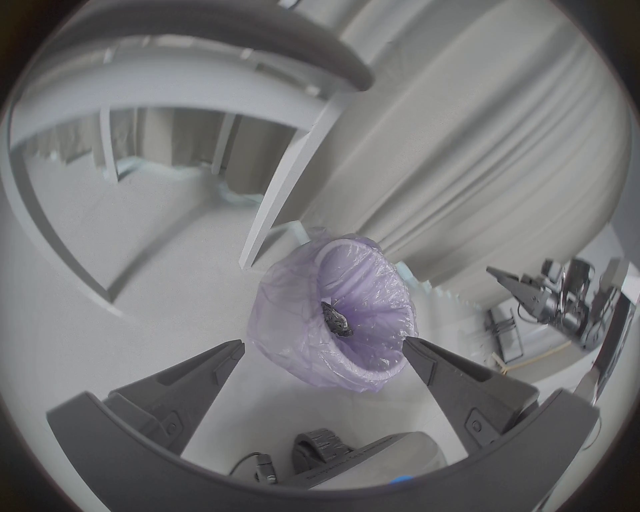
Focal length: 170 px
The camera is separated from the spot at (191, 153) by forty-one centimetres.
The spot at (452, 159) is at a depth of thirty-three centimetres.
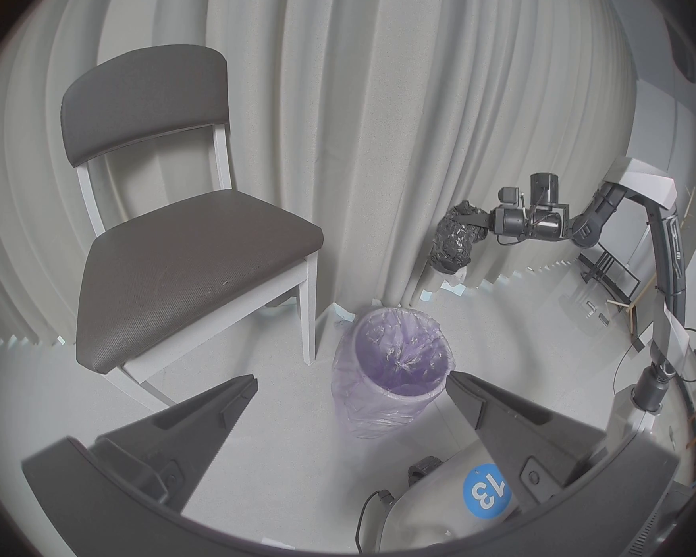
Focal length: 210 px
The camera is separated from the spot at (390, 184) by forty-seven centimetres.
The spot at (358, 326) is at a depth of forty-five centimetres.
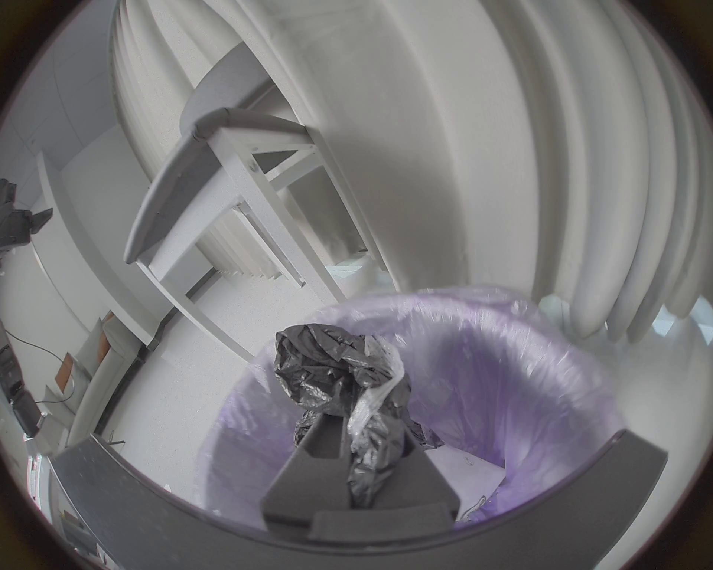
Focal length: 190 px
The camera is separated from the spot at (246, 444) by eleven centimetres.
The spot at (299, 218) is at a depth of sixty-one centimetres.
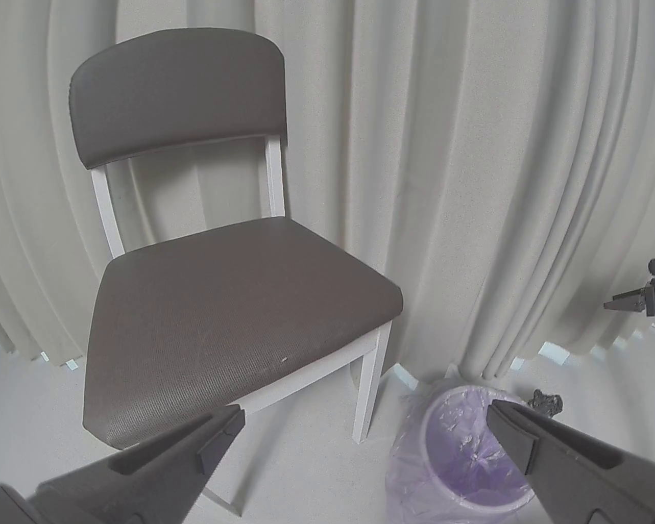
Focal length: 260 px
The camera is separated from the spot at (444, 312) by fifty-six centimetres.
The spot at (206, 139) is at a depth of forty-five centimetres.
